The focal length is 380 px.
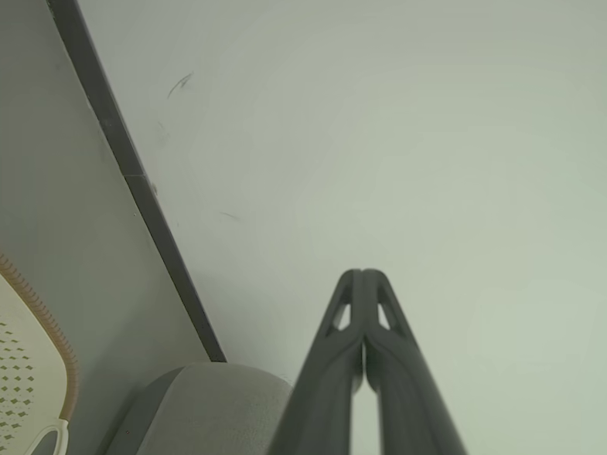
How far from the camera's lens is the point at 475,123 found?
40.2cm

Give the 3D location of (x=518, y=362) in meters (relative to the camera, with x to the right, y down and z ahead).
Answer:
(0.338, 0.214, 0.533)

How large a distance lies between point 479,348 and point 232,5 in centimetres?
56.5

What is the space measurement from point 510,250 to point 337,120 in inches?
10.68

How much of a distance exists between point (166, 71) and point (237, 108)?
0.09m

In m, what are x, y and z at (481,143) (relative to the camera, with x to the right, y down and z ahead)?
(0.202, -0.097, 0.407)

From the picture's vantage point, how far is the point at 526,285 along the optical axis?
455 mm

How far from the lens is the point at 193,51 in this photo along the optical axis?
47.0 cm

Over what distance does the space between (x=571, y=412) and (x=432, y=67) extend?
616 millimetres

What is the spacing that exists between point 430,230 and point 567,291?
0.20 meters

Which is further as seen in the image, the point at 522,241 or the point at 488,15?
the point at 522,241

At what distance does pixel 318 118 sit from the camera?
1.507ft

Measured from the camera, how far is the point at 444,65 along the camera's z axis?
0.39m

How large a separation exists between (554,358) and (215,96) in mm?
606

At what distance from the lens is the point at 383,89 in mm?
420

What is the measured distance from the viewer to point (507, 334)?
504mm

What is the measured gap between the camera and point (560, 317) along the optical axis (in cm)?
46.4

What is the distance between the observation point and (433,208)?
0.45m

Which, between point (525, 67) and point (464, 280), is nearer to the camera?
point (525, 67)

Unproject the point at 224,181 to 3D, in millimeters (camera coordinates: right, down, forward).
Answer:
(-105, -62, 542)

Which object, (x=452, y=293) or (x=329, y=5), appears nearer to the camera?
(x=329, y=5)
